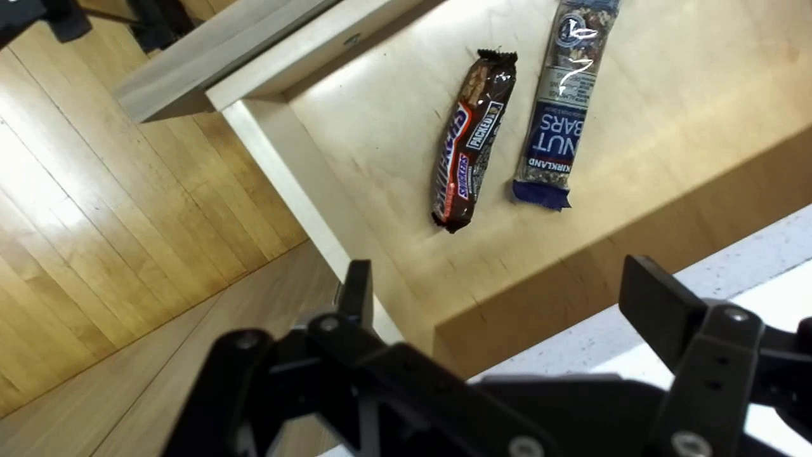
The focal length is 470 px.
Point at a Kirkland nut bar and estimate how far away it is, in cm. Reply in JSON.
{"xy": [536, 183], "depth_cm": 33.3}
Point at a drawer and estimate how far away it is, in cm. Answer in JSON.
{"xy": [692, 169], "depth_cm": 34.8}
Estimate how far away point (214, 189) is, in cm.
104.4
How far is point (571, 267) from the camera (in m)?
0.37
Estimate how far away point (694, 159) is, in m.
0.35
